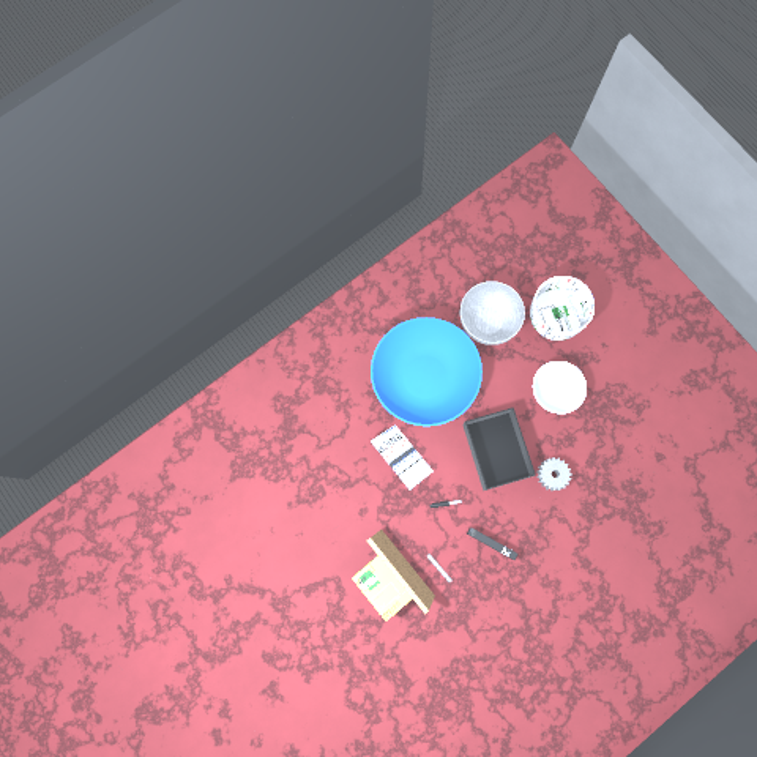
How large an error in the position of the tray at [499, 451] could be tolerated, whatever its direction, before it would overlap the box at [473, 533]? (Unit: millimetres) 54
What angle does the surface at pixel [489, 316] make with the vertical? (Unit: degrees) 88
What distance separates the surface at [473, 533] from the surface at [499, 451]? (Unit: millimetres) 124
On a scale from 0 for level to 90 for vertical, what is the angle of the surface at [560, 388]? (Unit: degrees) 1
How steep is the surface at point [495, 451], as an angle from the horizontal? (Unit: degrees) 0
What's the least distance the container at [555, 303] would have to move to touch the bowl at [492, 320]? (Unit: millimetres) 14
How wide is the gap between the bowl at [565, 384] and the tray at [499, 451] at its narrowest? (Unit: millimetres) 38
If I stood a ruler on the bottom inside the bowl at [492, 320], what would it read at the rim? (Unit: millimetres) 43
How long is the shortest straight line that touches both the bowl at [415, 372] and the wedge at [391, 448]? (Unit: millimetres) 27
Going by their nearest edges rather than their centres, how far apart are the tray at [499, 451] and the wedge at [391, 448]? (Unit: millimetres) 60
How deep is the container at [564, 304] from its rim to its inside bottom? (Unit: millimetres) 43
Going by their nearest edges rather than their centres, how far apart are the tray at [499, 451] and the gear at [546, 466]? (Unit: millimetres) 8
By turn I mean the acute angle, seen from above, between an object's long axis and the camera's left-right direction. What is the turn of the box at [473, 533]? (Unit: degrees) 29
